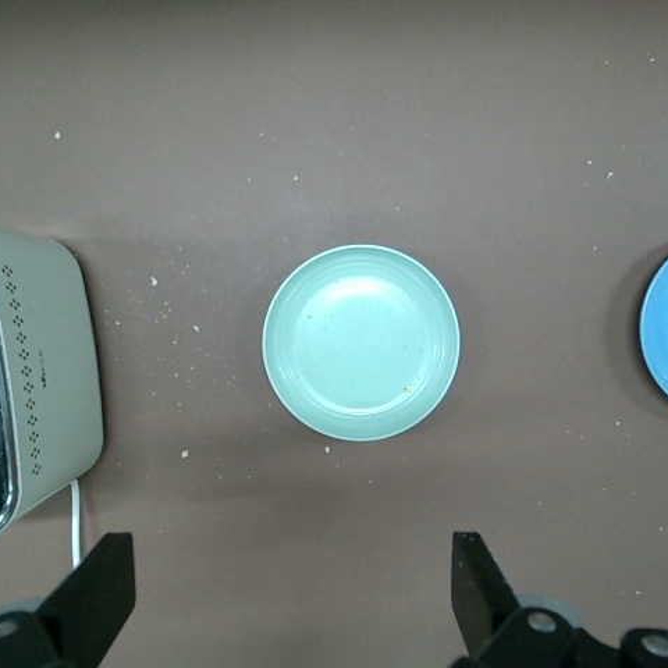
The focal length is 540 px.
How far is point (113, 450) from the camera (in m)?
0.571
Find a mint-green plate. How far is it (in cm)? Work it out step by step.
Pixel: (362, 344)
Endpoints: (262, 343), (459, 343)
Apparent size = 459 - 262 = 197 px
Actual size ~ 19.9 cm
Depth = focal length * actual size / apparent size = 540 * 19.9 / 197 = 54.5 cm
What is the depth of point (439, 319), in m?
0.545
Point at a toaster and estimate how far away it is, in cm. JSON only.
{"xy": [31, 377], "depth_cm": 42.3}
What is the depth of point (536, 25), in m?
0.544
